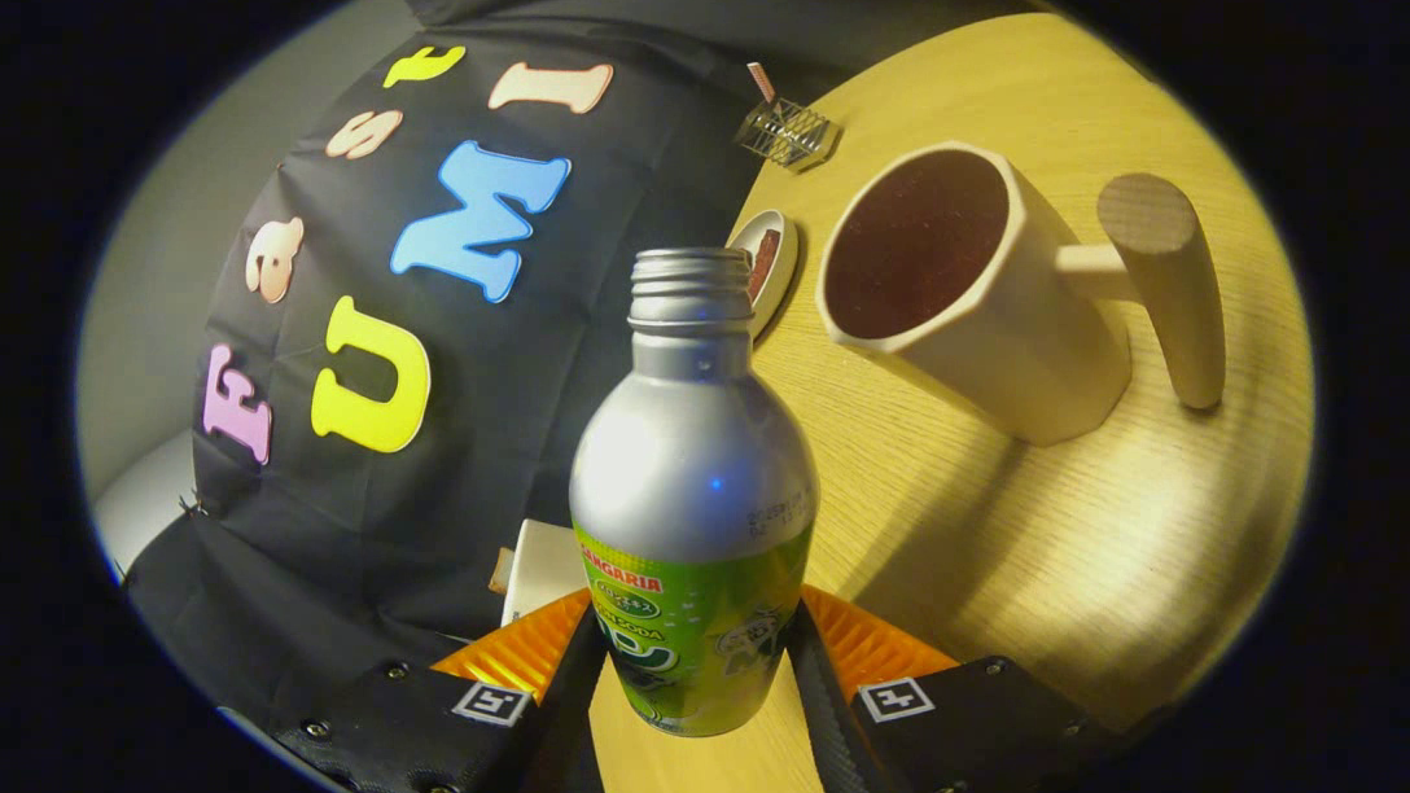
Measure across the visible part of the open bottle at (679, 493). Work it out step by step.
Physical span ≈ 6.0 cm
Endpoints: (572, 521), (811, 459)
Span in the image = √((811 − 572)² + (521 − 459)²) = 247 px
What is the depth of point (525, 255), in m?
0.656
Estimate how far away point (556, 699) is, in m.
0.076
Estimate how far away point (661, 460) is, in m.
0.086
